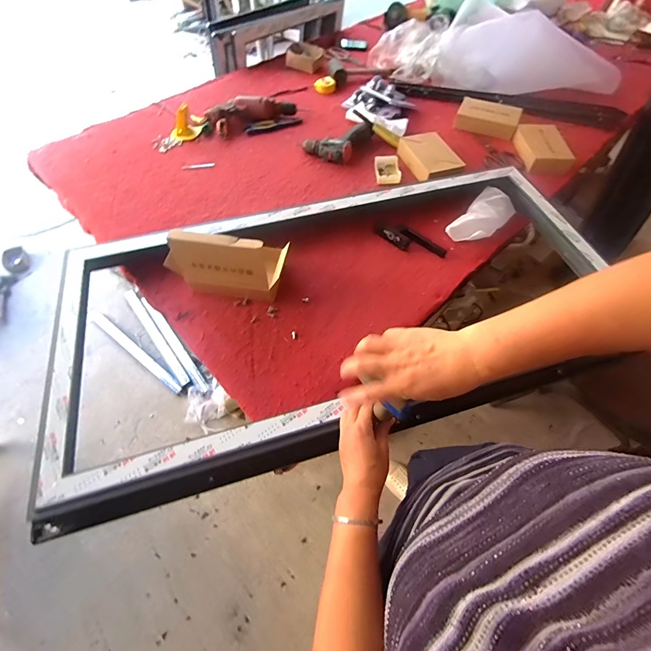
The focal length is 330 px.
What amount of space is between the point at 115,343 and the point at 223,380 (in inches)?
48.48

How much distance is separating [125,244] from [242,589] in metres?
1.157

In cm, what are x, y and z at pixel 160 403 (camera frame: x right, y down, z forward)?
(-70.2, 33.4, 140.4)

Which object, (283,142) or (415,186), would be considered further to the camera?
(283,142)

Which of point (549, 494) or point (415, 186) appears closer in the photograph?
point (549, 494)

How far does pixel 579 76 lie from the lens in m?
1.230

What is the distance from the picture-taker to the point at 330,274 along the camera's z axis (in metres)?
0.754

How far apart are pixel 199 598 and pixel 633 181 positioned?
8.383 feet

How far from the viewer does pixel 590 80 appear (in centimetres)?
122.9

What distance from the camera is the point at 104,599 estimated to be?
1.081m

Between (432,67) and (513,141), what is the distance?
475 millimetres

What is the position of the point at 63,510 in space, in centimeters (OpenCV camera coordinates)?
(-37.8, 26.6, 47.5)

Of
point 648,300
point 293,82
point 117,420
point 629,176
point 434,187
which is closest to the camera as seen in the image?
point 648,300

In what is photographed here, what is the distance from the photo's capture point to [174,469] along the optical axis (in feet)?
1.643

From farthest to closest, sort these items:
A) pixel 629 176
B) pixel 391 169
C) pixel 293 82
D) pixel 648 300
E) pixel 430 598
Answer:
1. pixel 629 176
2. pixel 293 82
3. pixel 391 169
4. pixel 648 300
5. pixel 430 598

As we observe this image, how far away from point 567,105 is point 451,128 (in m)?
0.452

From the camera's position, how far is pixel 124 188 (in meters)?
0.926

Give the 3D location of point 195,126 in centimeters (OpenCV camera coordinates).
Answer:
(-42.2, -64.8, 107.4)

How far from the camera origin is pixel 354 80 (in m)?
1.283

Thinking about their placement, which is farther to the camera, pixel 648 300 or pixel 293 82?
pixel 293 82

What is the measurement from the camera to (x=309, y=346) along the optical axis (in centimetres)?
66.3

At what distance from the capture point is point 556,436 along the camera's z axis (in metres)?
1.307

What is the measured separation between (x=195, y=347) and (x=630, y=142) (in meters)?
1.995
